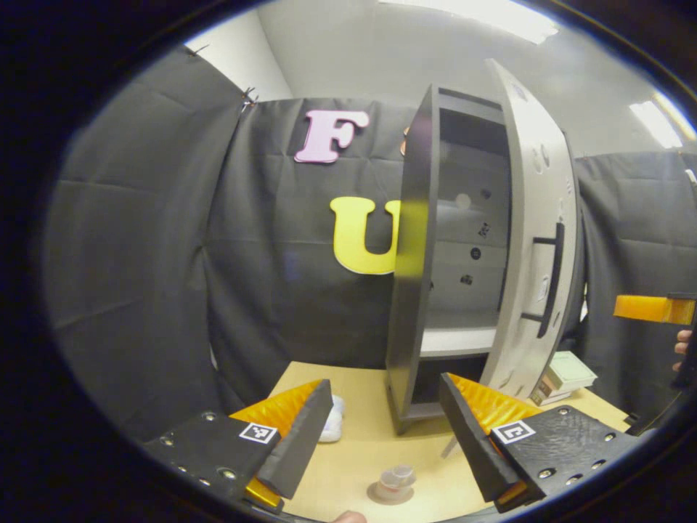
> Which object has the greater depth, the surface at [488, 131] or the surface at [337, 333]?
surface at [337, 333]
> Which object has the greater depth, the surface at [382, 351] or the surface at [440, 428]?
surface at [382, 351]
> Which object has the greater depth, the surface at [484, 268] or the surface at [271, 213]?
surface at [271, 213]
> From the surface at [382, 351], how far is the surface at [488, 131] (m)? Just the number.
0.982
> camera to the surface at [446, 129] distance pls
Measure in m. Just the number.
0.523
